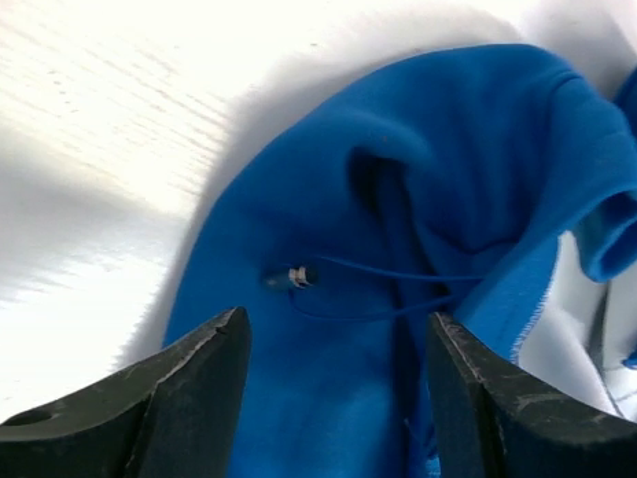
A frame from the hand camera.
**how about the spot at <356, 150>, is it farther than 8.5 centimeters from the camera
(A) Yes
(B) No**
(A) Yes

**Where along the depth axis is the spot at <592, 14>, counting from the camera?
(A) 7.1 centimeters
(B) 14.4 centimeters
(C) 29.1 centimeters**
(C) 29.1 centimeters

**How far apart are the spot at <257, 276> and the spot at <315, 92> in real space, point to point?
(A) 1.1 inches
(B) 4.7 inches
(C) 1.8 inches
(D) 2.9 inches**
(D) 2.9 inches

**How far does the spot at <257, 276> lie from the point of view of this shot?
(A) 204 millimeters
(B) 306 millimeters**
(A) 204 millimeters

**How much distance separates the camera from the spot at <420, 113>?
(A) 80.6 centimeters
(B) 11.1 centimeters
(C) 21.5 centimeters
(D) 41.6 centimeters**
(C) 21.5 centimeters

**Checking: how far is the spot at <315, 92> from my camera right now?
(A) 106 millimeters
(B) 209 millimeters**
(B) 209 millimeters

